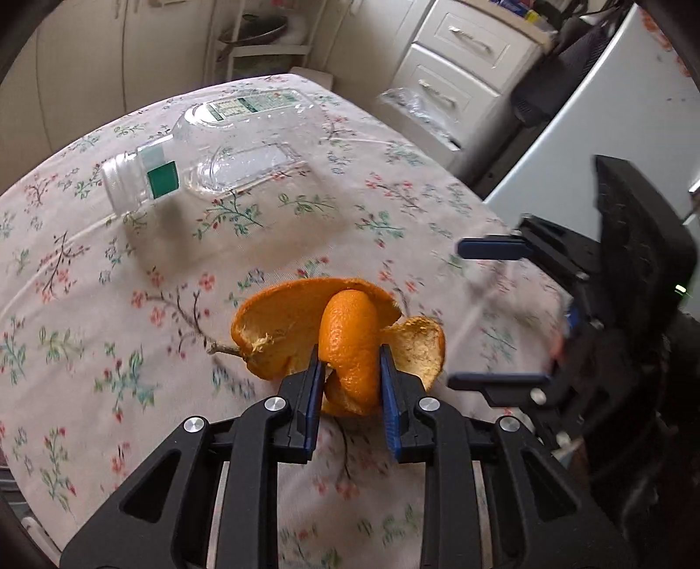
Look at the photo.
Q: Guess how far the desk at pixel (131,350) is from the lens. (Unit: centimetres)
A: ~10.5 centimetres
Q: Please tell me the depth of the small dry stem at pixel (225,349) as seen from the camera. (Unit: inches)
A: ~4.8 inches
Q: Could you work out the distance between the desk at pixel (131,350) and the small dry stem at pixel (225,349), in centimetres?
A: ~5.6 centimetres
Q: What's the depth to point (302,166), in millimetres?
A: ~213 millimetres
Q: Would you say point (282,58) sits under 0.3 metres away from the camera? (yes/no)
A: no
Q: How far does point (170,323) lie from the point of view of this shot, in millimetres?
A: ~121 millimetres
